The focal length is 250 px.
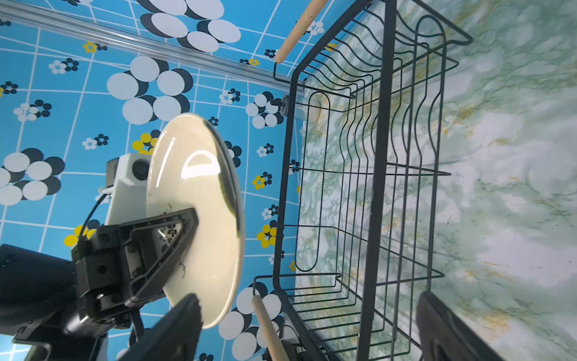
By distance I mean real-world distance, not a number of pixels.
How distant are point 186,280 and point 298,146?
2.435ft

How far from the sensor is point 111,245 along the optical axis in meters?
0.232

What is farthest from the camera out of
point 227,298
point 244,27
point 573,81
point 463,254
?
point 244,27

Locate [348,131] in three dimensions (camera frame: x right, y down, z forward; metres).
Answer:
(0.147, -0.111, 0.572)

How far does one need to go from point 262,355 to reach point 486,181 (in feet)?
1.803

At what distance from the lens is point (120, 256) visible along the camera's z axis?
23.6cm

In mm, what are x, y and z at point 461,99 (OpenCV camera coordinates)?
(234, -103, 309)

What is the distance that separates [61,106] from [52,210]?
0.262m

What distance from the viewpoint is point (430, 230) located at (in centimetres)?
34.2

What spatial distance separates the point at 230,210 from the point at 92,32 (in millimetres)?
869

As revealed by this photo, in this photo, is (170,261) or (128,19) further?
(128,19)

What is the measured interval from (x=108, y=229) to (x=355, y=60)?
556 mm

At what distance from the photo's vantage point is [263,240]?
34.70 inches

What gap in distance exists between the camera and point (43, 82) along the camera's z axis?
2.318 ft

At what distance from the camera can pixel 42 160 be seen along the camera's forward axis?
699 millimetres

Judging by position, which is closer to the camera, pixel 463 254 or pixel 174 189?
pixel 174 189

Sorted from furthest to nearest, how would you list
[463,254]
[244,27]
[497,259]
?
[244,27] → [463,254] → [497,259]

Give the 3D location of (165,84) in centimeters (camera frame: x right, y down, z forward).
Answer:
(-38.8, -29.0, 80.2)

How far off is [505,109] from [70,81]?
0.991 m

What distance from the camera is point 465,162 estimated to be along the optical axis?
0.985 ft

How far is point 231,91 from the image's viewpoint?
2.851 feet

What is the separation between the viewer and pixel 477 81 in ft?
0.950
